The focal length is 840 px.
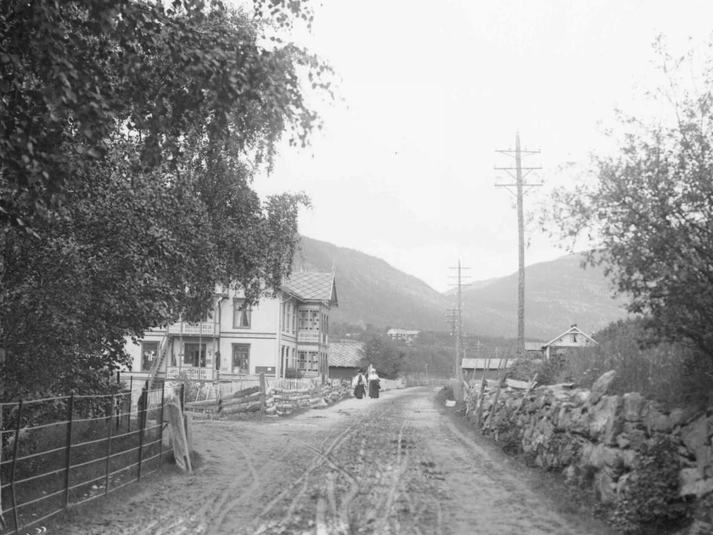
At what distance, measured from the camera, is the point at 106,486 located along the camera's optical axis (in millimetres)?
11268

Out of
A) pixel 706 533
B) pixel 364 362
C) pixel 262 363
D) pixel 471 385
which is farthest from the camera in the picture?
pixel 364 362

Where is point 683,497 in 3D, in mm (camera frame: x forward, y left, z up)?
(8039, -3194, -2242)

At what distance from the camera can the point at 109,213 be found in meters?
10.7

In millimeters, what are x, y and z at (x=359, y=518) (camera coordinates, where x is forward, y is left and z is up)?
(9637, -35, -2902)

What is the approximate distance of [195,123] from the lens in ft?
28.5

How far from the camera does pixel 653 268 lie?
804 centimetres

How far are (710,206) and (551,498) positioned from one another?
16.5 ft

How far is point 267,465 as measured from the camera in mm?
15025

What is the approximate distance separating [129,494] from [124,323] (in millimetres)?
2389

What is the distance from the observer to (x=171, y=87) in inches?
286

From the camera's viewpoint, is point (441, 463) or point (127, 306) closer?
point (127, 306)

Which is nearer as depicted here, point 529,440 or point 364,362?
point 529,440

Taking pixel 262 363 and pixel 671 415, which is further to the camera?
pixel 262 363

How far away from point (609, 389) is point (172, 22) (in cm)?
791

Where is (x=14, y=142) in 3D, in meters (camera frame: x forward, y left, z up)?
(6.31, 2.53, 0.93)

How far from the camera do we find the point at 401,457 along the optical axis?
16.3m

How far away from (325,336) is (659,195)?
55804mm

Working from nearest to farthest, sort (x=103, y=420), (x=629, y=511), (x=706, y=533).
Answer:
1. (x=706, y=533)
2. (x=629, y=511)
3. (x=103, y=420)

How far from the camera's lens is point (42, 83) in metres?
7.12

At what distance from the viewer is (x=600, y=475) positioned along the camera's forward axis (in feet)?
33.8

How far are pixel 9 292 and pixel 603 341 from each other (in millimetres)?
10533

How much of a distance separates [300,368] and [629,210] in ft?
169
